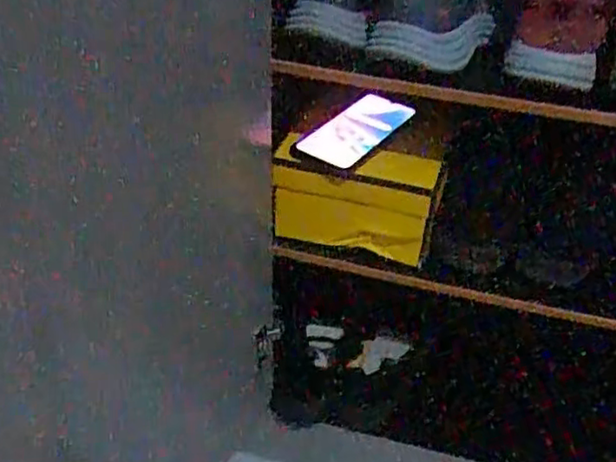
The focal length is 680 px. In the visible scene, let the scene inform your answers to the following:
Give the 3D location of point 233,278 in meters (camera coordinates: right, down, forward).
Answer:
(-0.087, 0.056, 0.818)

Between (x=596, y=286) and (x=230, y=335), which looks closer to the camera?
(x=596, y=286)

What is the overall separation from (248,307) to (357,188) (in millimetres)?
218

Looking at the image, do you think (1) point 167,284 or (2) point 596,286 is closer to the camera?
(2) point 596,286

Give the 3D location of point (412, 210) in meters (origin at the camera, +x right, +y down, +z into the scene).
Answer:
(0.114, -0.023, 0.738)

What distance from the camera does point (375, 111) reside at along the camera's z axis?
84.0 cm

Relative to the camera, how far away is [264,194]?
0.766 meters

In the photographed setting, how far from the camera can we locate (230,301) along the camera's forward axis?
836 mm

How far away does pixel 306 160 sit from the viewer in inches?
30.00

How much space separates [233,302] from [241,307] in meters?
0.011

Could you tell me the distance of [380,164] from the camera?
0.740 meters

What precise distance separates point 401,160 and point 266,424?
0.384m

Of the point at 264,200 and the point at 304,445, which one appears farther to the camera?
the point at 304,445

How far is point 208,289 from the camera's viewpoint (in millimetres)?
829

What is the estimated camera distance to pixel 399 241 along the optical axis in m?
0.755

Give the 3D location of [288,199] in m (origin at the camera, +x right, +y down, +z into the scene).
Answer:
(-0.021, -0.034, 0.749)

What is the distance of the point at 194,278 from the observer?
2.677ft

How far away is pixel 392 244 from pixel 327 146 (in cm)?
13.4

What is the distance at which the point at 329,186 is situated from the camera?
737 mm

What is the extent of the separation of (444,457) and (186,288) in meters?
0.382

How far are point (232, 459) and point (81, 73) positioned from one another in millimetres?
554
